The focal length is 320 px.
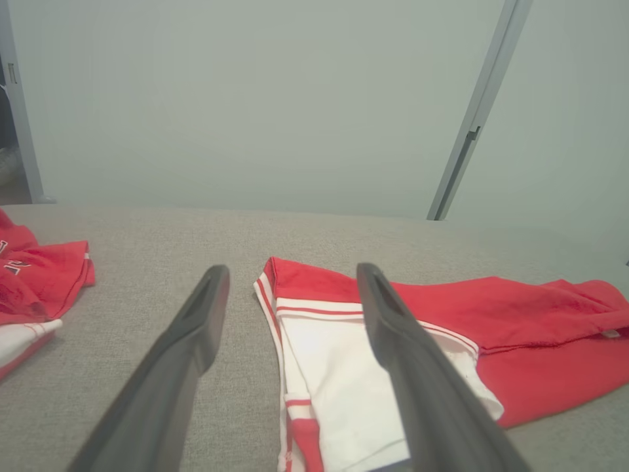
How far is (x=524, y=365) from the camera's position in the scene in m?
0.266

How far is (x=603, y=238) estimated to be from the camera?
1.183 m

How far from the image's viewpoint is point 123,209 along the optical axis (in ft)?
1.385

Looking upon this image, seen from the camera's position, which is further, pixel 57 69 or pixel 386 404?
pixel 57 69

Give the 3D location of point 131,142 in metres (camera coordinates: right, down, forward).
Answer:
(-0.393, -0.201, 0.677)

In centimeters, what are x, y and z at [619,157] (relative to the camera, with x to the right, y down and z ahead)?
(94.0, -24.4, 100.7)

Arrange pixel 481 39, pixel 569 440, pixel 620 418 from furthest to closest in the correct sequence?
pixel 481 39 → pixel 620 418 → pixel 569 440

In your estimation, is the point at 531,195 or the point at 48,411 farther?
the point at 531,195

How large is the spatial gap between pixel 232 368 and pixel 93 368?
9.1 cm

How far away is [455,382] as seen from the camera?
0.209 ft

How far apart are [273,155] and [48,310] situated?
1.970 ft

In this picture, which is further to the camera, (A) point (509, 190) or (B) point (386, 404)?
(A) point (509, 190)

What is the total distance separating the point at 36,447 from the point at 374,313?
0.203 metres

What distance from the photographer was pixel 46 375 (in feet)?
0.616

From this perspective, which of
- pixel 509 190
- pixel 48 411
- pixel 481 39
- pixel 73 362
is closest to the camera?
pixel 48 411

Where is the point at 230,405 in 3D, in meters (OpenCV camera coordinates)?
(-0.053, 0.107, 0.196)

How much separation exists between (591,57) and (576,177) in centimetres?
34.6

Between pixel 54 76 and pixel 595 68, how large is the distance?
4.114 feet

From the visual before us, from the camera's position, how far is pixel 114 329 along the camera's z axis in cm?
22.8

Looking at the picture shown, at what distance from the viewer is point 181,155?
713 mm

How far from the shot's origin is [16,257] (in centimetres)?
24.4

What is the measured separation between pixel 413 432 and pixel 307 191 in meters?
0.780

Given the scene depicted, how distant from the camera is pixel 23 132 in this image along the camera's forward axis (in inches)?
24.33
